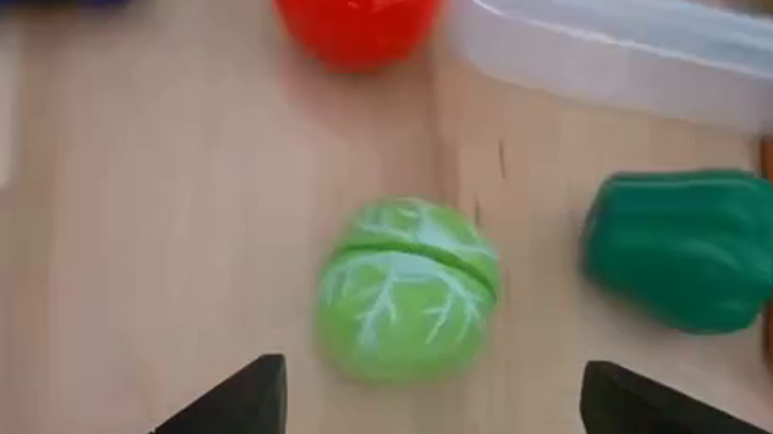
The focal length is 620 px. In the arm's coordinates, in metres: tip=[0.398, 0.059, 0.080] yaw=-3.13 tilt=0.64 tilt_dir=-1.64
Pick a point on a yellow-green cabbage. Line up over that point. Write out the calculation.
Yellow-green cabbage: pixel (407, 290)
Going straight down, the gripper lands at: (392, 417)
Error right in the picture ≈ 0.000 m
Error up in the picture ≈ 0.028 m
Picture right, in the arm's axes = (cos(yaw), sin(yaw)) = (cos(-3.13), sin(-3.13)) = (-1.000, -0.012)
Picture up, in the arm's axes = (-sin(yaw), cos(yaw)) = (0.012, -1.000)
Move = error right × picture right + error up × picture up = 0.000 × (-1.000, -0.012) + 0.028 × (0.012, -1.000) = (0.000, -0.028) m
Target = tip + move = (0.398, 0.059) + (0.000, -0.028) = (0.398, 0.031) m
Distance to move = √(0.000² + (-0.028)²) = 0.028 m
Lined up before the move (within 0.02 m)? 0.028 ≥ 0.02, so no
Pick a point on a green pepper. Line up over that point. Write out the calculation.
Green pepper: pixel (687, 247)
Going straight down, the gripper lands at: (392, 417)
Error right in the picture ≈ 0.079 m
Error up in the picture ≈ 0.044 m
Picture right, in the arm's axes = (cos(yaw), sin(yaw)) = (cos(-3.13), sin(-3.13)) = (-1.000, -0.012)
Picture up, in the arm's axes = (-sin(yaw), cos(yaw)) = (0.012, -1.000)
Move = error right × picture right + error up × picture up = 0.079 × (-1.000, -0.012) + 0.044 × (0.012, -1.000) = (-0.078, -0.045) m
Target = tip + move = (0.398, 0.059) + (-0.078, -0.045) = (0.320, 0.014) m
Distance to move = √((-0.078)² + (-0.045)²) = 0.090 m
Lined up before the move (within 0.02 m)? 0.090 ≥ 0.02, so no
